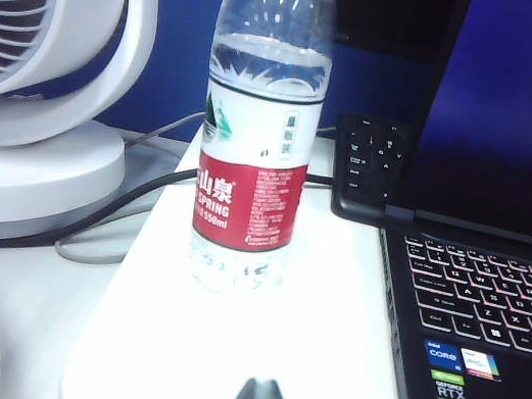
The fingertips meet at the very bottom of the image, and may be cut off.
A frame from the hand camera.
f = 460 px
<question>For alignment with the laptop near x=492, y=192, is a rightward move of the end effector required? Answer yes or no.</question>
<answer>Yes</answer>
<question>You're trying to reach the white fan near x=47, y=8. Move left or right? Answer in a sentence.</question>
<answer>With respect to the fingers, the white fan near x=47, y=8 is located on the left.</answer>
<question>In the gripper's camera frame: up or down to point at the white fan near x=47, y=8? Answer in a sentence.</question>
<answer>In the camera picture, the jaws need to travel toward the white fan near x=47, y=8 by going up.</answer>
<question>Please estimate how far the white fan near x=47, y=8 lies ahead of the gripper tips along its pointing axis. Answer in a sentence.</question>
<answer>Along the tool axis, the white fan near x=47, y=8 sits beyond the tool tip by 0.253 m.</answer>
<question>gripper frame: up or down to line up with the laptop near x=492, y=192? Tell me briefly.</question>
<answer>Go down.</answer>
